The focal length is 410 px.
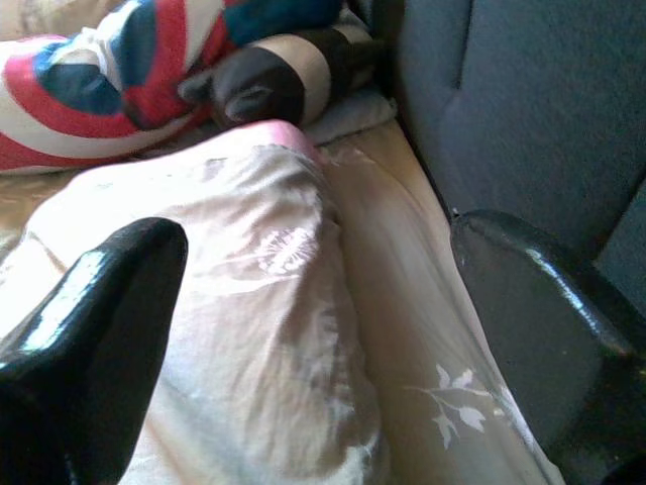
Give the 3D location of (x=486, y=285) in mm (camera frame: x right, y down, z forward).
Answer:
(35, 10, 90)

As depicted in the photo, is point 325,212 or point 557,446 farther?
point 325,212

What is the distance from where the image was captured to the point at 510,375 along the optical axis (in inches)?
3.28

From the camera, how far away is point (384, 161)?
66.0 cm

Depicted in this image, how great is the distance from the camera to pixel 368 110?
0.739 m

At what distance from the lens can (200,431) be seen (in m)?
0.256

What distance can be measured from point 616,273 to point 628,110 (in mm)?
88

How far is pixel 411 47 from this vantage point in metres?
0.569

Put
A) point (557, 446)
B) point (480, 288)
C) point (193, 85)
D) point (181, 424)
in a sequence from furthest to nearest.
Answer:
point (193, 85) > point (181, 424) > point (480, 288) > point (557, 446)

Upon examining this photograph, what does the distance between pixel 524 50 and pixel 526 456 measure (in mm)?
325

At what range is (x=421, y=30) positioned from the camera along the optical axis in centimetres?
51.8

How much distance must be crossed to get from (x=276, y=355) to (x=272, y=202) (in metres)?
0.174

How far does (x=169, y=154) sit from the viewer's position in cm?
71.1

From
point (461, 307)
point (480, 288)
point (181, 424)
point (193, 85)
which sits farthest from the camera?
point (193, 85)

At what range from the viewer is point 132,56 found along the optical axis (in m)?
0.620

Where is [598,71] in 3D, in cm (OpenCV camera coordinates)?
(14.8, -9.1, 22.3)

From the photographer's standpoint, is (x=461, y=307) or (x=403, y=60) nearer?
(x=461, y=307)

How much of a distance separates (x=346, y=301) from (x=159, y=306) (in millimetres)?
312

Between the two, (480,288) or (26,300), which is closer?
(480,288)

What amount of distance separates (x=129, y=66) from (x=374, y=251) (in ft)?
1.537

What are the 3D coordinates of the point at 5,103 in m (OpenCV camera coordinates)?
(-0.489, -0.207, 0.623)

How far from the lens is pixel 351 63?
26.04 inches

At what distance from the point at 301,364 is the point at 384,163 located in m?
0.439
